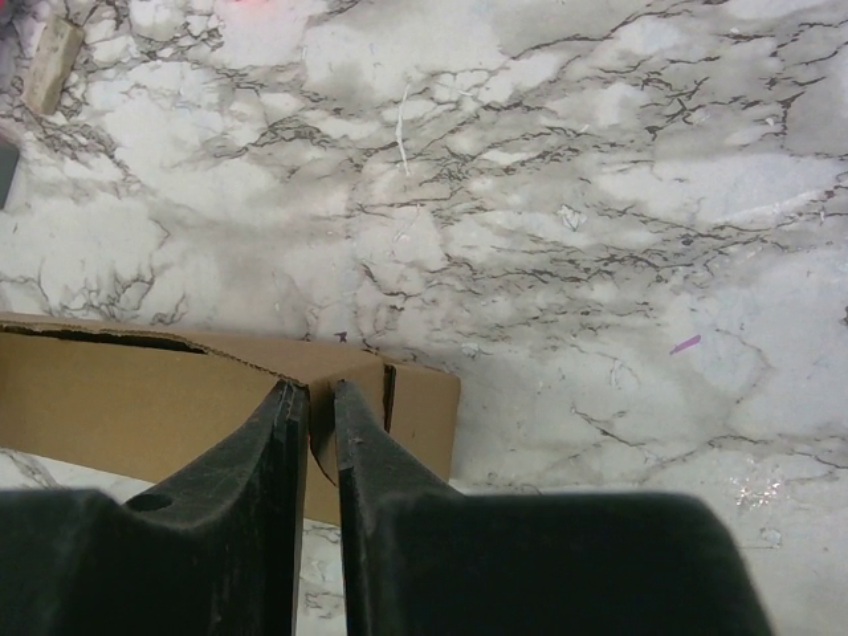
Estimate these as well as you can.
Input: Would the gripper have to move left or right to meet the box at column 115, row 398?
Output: left
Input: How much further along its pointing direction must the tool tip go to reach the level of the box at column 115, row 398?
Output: 3.3 centimeters
